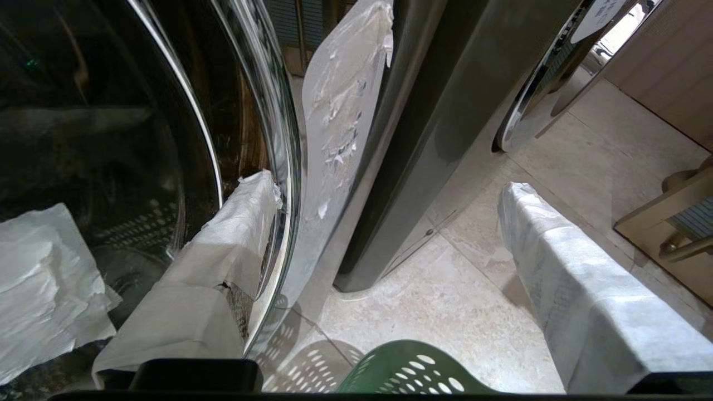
**Along the viewing direction, how far away is the spot at pixel 668,235?
[A] 122.6 cm
[B] 82.2 cm**
B

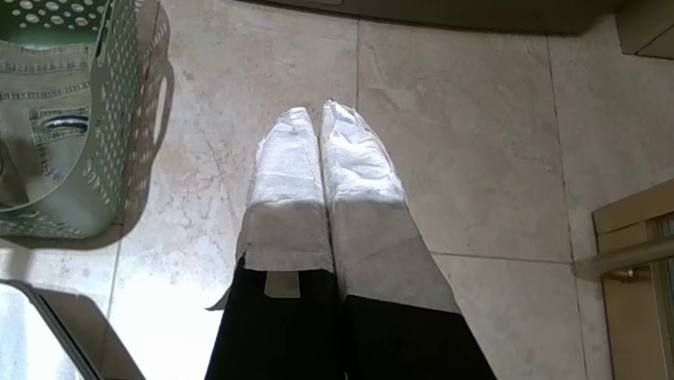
**Along the viewing direction, how far away is the spot at pixel 432,121?
[A] 171.1 cm
[B] 330.2 cm
[C] 88.7 cm**
C

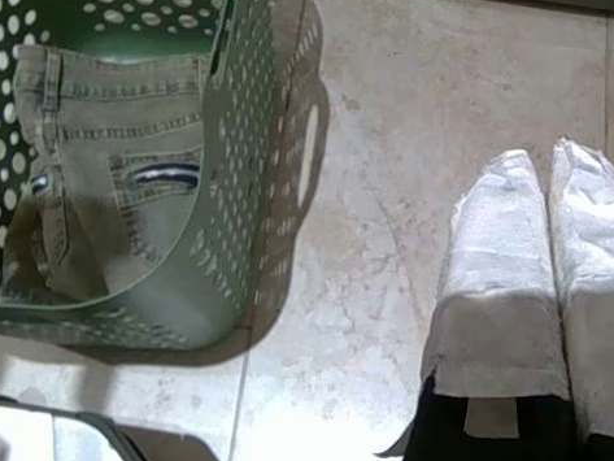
**Along the viewing direction, how far away is the spot at pixel 310,147?
[A] 165.4 cm
[B] 22.9 cm
[C] 85.5 cm
[D] 44.3 cm**
C

